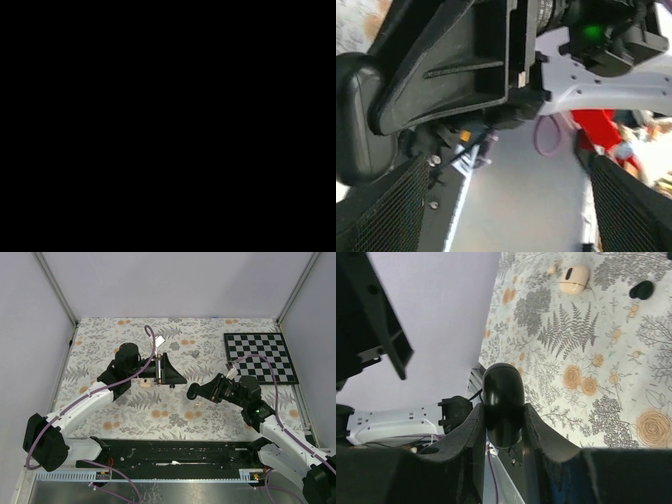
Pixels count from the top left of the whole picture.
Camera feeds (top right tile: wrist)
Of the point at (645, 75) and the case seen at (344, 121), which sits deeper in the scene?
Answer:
It's the point at (645, 75).
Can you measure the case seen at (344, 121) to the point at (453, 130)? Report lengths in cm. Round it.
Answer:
Estimated: 37 cm.
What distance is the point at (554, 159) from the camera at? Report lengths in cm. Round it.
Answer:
The point at (554, 159) sits about 85 cm away.
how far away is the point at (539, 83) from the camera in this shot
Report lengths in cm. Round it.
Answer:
Looks like 49 cm.
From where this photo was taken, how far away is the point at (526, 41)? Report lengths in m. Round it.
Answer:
About 0.24 m from the camera.
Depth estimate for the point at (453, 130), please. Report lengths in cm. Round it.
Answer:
Maybe 57 cm.
